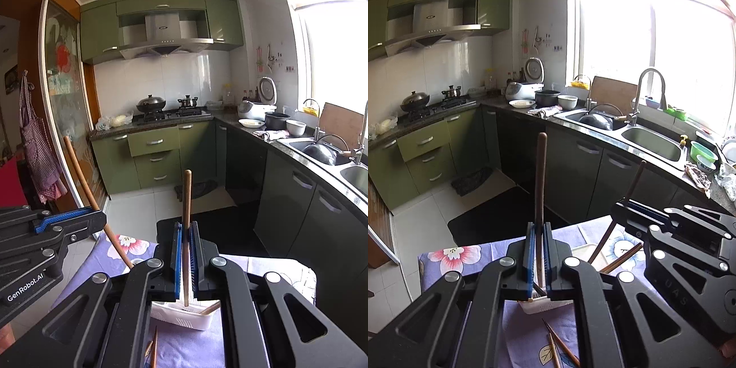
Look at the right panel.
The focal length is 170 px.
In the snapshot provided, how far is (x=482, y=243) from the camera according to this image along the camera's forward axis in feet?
3.929

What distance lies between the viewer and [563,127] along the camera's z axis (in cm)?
93.1

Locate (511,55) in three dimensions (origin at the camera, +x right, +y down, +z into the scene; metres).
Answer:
(-0.412, -1.441, 1.530)

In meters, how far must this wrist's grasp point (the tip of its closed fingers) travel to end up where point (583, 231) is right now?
0.376

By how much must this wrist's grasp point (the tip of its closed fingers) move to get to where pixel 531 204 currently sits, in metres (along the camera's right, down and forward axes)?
(-0.171, 0.142, 1.410)

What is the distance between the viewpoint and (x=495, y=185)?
68.52 inches

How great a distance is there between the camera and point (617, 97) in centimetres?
111.5

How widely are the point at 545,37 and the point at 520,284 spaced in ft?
6.192

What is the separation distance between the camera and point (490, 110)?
1.394m

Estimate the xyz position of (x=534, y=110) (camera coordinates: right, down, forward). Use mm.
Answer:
(-112, -508, 1128)

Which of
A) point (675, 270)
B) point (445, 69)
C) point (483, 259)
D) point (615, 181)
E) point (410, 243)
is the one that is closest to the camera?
point (675, 270)

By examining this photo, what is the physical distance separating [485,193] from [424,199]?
2.329 ft

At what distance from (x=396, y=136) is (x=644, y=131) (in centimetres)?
191.0

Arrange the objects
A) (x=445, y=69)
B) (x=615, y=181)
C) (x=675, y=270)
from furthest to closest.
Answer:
(x=445, y=69) > (x=615, y=181) > (x=675, y=270)

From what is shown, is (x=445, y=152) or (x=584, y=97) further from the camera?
(x=445, y=152)

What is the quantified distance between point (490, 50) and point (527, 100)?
125.6 centimetres

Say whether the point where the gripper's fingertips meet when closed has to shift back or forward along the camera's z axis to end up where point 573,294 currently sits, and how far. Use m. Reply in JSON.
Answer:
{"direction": "back", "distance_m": 0.062}

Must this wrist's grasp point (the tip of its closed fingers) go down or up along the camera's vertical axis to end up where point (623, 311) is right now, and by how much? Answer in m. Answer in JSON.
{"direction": "down", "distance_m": 0.017}

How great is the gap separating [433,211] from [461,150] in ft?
2.216

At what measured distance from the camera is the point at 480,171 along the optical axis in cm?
186.3

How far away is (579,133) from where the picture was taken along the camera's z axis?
0.877 metres

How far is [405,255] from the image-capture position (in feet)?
3.165

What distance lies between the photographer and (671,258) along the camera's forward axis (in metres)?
0.068

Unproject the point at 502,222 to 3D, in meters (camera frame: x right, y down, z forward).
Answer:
(-0.401, 0.319, 1.360)

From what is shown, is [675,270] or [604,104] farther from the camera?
[604,104]

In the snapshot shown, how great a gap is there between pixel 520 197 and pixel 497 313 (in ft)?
5.185

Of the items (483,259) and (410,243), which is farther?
(410,243)
